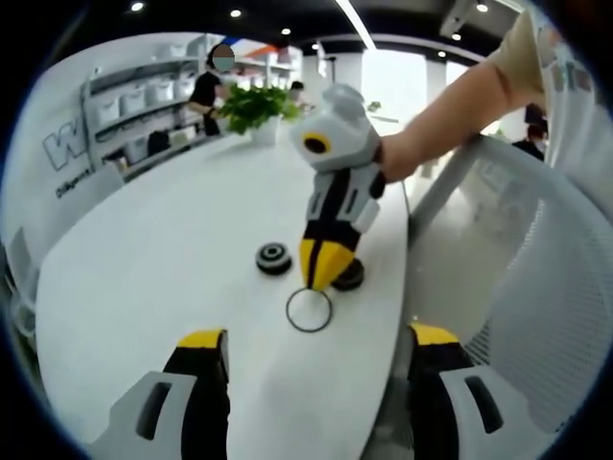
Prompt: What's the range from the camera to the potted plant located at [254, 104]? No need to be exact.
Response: 68 cm.

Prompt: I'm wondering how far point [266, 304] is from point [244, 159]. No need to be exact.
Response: Best guess: 60 cm.

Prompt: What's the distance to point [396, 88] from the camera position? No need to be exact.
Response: The depth is 358 cm.

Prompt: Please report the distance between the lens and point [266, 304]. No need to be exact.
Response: It's about 20 cm away.

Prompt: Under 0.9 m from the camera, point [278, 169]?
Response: Yes

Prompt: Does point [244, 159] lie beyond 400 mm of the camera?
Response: Yes

